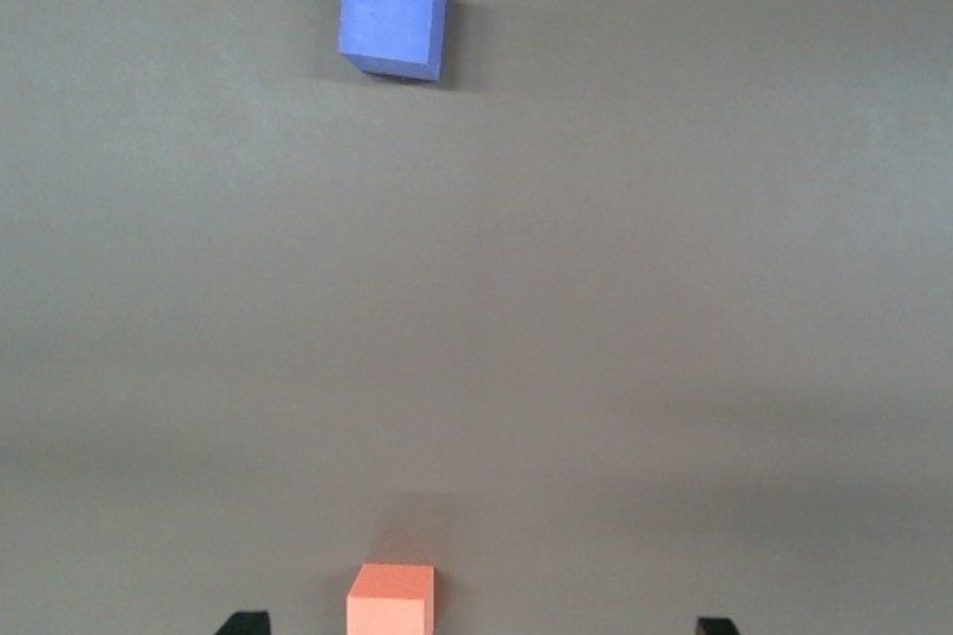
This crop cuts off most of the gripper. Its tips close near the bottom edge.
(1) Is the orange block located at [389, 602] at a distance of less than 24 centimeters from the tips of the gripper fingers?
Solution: Nope
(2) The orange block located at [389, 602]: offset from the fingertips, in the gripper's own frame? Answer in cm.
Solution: Left by 10.0 centimeters, down by 16.7 centimeters, forward by 37.8 centimeters
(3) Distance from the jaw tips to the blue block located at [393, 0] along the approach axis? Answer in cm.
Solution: Approximately 33.6 centimeters
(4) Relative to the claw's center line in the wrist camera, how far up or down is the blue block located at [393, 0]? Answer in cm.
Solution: Up by 26.2 centimeters
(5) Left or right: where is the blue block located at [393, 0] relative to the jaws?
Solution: Left
